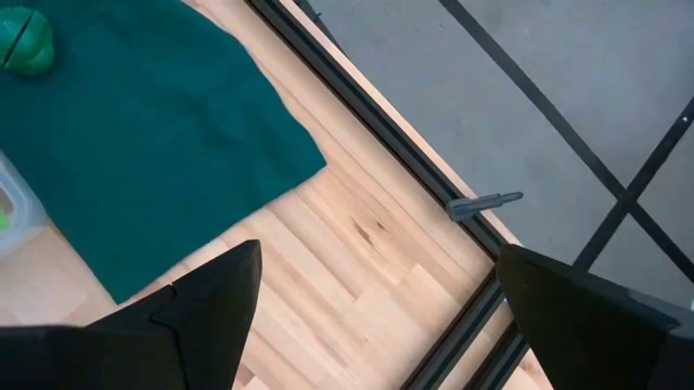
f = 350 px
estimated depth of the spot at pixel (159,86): 33.0 cm
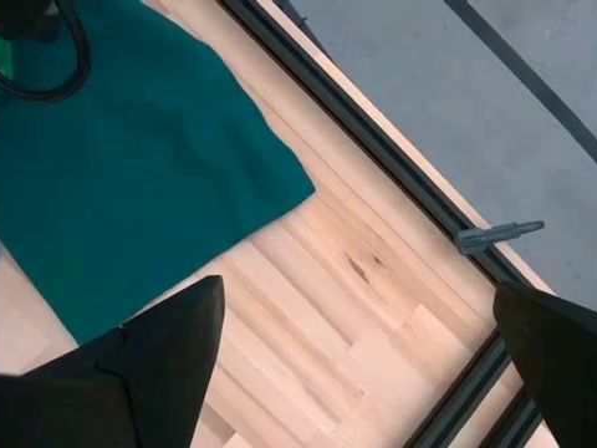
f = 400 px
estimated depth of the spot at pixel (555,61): 145.3 cm
